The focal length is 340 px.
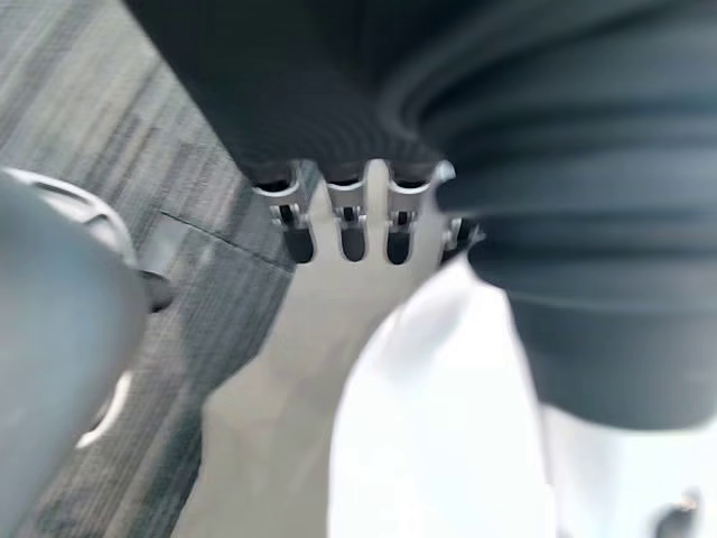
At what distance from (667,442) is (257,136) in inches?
4.00

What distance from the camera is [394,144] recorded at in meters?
0.079

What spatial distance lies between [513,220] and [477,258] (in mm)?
12

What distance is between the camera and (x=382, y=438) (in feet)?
0.468

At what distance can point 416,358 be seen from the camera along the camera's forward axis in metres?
0.151

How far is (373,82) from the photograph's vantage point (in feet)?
0.197

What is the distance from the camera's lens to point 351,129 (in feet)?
0.246

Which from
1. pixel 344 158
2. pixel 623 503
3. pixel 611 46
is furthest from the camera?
pixel 344 158

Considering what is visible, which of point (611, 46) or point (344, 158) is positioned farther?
point (344, 158)

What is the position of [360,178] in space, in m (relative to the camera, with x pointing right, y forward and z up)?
(-0.003, 0.137, 0.041)

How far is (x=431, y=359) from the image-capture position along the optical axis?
0.513 ft

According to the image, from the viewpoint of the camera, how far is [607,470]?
0.059 metres

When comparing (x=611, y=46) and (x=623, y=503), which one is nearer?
(x=611, y=46)

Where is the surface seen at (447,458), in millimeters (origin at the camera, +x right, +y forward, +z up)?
(34, 144, -76)

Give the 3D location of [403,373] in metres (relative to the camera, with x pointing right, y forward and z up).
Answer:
(0.016, 0.150, -0.042)

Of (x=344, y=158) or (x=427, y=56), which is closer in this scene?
(x=427, y=56)

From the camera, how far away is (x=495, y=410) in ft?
0.486

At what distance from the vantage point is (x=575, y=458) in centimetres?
6.1

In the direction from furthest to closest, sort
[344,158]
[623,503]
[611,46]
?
[344,158], [623,503], [611,46]

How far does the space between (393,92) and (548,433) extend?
0.225 ft

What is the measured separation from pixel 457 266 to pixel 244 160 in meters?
0.084

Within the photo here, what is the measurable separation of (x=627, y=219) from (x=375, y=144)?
0.174 feet

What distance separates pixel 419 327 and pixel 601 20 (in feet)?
0.400
